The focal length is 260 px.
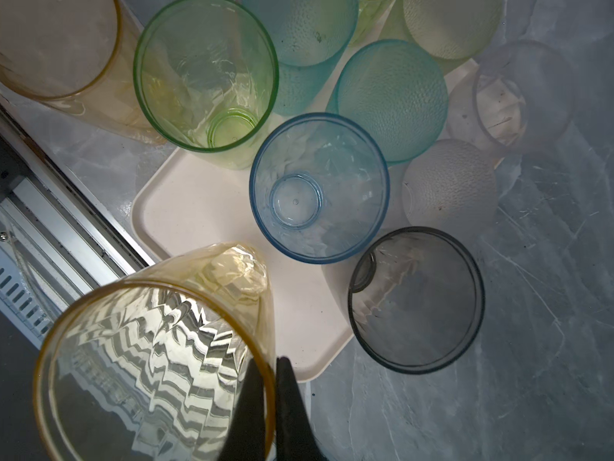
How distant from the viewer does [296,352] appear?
297 millimetres

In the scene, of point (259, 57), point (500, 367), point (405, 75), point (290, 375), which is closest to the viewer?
point (290, 375)

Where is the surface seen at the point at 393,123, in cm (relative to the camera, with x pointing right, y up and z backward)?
(5.8, 6.9, -18.4)

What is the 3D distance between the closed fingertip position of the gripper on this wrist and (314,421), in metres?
0.27

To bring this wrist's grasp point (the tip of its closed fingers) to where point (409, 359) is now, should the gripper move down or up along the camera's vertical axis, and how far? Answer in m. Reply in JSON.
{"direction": "down", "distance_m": 0.028}

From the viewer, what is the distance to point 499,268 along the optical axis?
33.5 centimetres

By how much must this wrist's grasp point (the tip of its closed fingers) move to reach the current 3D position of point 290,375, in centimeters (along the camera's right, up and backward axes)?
(0.7, 0.5, 1.1)

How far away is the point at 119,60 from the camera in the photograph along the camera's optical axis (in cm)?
13.4

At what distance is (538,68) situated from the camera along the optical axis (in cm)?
33.2

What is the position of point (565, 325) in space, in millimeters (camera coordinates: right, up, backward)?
(301, -105, -350)

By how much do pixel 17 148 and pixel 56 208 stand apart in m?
0.07

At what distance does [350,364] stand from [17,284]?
38.4 centimetres

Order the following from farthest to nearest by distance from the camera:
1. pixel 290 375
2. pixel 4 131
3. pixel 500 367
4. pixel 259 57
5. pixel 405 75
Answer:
pixel 500 367 > pixel 4 131 > pixel 405 75 > pixel 259 57 > pixel 290 375

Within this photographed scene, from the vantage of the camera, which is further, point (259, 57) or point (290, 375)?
point (259, 57)

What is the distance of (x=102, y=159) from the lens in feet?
0.85

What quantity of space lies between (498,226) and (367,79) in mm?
253

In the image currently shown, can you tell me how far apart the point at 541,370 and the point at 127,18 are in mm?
513

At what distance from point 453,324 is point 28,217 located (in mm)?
413

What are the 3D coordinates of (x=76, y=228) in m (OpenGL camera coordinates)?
(-0.260, 0.002, -0.262)

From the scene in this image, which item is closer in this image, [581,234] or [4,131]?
[4,131]

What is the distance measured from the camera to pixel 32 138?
9.79 inches

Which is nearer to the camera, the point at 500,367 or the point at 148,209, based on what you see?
the point at 148,209

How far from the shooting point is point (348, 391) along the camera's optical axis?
312mm

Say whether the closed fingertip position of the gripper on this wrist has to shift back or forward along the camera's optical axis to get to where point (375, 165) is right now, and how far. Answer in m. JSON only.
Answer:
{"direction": "forward", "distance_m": 0.066}

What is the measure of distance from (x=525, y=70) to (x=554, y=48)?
0.04 metres

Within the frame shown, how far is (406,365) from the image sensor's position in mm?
170

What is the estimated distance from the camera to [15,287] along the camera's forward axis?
249 mm
